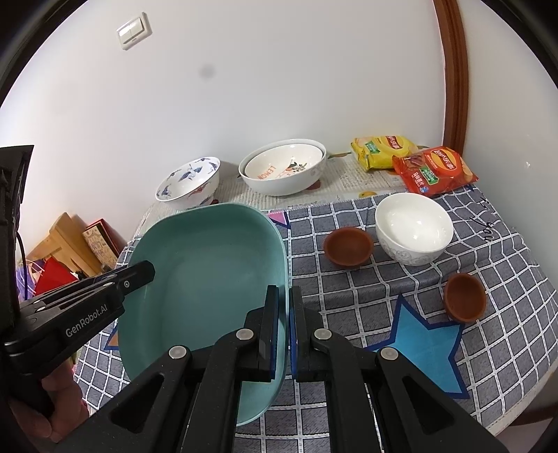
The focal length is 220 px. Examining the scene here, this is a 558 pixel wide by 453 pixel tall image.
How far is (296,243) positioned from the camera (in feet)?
1.18

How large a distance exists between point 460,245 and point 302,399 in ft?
1.06

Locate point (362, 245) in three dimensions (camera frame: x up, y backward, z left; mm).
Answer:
(-12, -301, -115)

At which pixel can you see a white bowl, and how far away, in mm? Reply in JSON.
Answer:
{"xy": [413, 226], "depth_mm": 297}

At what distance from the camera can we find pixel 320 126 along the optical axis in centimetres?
49.7

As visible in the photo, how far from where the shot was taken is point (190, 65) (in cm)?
35.2

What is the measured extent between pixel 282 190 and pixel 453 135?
0.57 m

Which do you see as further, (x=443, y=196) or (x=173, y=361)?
(x=443, y=196)

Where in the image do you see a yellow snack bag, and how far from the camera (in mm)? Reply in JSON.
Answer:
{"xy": [382, 150], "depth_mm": 426}

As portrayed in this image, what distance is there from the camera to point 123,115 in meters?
0.40

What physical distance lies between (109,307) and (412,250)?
11.38 inches

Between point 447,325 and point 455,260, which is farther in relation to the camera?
point 455,260

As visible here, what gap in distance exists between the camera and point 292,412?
0.599 feet

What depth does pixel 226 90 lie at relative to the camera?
415 millimetres

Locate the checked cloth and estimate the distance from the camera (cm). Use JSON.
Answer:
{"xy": [401, 314], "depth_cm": 23.4}

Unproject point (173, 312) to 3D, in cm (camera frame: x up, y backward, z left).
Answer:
(-5.9, -14.7, 8.7)

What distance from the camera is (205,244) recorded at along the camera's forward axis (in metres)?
0.16

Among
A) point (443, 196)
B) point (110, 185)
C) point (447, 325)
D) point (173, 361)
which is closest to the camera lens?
point (173, 361)

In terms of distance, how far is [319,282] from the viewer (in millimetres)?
298

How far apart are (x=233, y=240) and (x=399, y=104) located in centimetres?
58.4

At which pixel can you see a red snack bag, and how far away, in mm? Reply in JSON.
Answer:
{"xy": [432, 170], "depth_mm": 335}
